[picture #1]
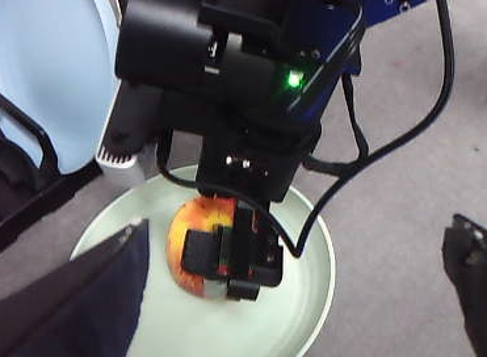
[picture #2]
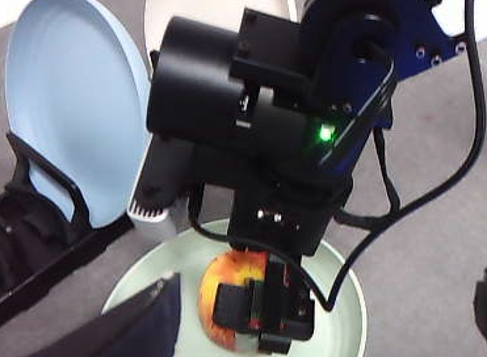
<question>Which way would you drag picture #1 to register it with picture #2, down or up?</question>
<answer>down</answer>
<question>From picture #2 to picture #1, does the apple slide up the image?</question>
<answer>yes</answer>
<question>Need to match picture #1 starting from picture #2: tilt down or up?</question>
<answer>down</answer>
